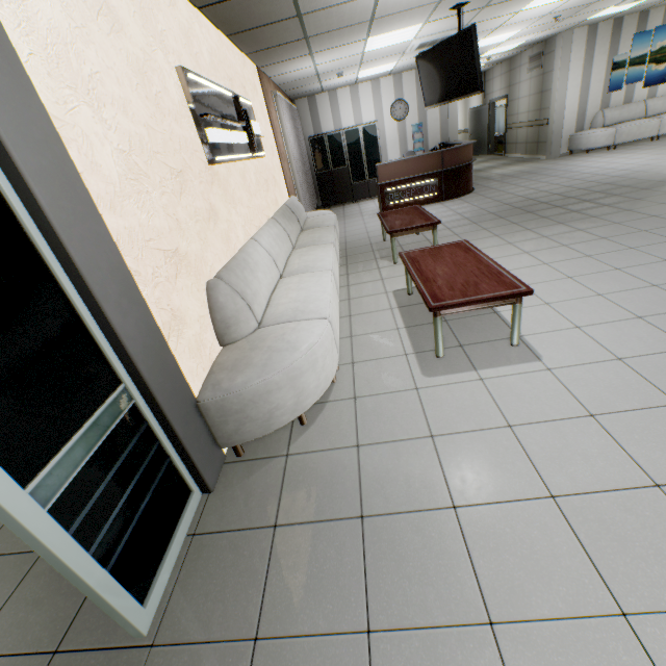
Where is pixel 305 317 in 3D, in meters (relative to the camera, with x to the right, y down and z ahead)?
(-0.23, -0.13, 2.79)

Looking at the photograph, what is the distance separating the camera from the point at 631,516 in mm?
1580

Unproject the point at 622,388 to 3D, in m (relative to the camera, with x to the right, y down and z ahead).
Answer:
(1.95, 0.38, 2.24)

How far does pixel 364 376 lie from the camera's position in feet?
9.64

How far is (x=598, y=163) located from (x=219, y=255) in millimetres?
10627

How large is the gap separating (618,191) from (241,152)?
22.4ft

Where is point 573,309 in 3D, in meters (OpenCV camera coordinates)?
(2.30, -0.22, 3.17)

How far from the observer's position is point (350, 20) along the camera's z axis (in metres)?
4.76

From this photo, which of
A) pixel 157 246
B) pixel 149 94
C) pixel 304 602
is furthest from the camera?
pixel 149 94

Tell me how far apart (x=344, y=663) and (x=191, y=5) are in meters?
5.26

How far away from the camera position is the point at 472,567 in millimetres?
1532

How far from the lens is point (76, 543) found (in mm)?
1306

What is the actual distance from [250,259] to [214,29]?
3.06 meters

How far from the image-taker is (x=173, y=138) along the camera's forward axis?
8.26ft

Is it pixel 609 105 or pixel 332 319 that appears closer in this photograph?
pixel 332 319

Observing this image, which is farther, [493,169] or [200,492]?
[493,169]

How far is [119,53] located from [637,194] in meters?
7.75

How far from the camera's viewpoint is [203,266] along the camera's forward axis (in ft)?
8.70

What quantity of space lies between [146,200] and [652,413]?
3.37 meters

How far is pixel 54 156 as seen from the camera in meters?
1.42

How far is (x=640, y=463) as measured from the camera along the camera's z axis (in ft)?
5.86

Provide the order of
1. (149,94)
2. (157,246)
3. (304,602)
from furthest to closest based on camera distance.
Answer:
(149,94), (157,246), (304,602)

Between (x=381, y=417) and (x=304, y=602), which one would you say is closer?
(x=304, y=602)
